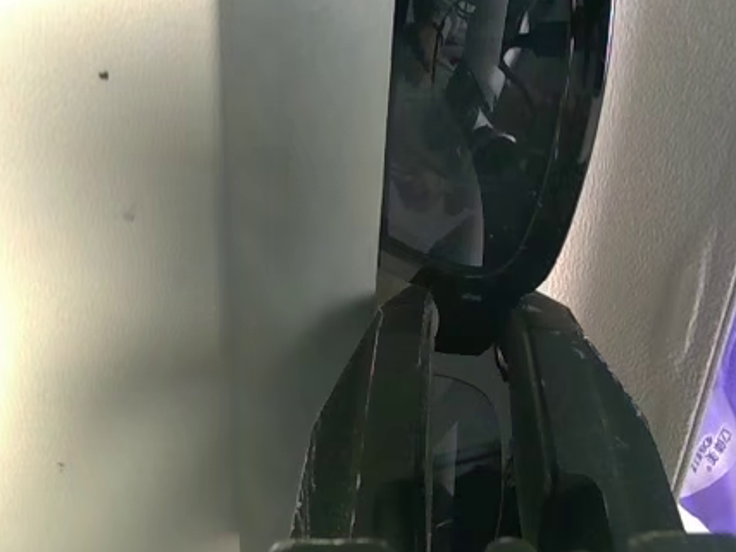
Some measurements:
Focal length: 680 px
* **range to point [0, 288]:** 12.3 centimetres
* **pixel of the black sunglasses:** [498, 97]
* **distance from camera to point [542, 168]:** 11.1 centimetres
